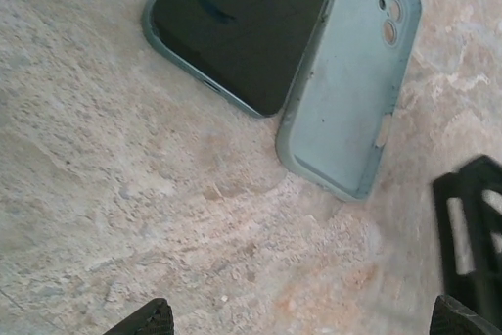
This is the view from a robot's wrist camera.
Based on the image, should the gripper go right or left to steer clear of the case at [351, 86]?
Left

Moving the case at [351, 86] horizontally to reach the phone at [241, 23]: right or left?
Left

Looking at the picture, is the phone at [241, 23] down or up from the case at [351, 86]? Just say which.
Up

